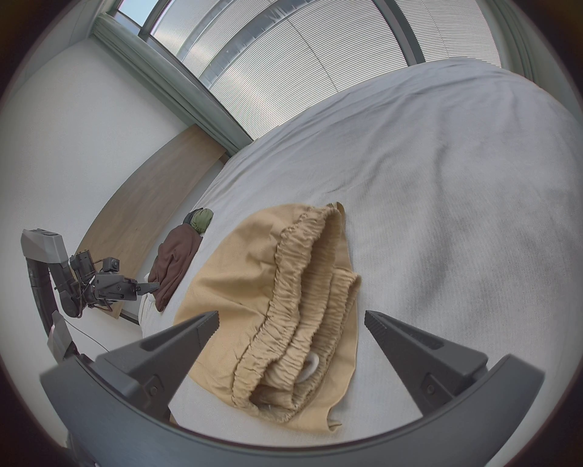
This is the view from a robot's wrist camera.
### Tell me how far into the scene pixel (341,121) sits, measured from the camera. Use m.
0.376 m.

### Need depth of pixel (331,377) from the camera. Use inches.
3.9 in.

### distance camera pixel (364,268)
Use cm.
13.9 cm.

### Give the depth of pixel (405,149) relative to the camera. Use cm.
18.4 cm.

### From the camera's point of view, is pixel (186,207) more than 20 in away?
Yes.

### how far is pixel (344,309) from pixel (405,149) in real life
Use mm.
236 mm.

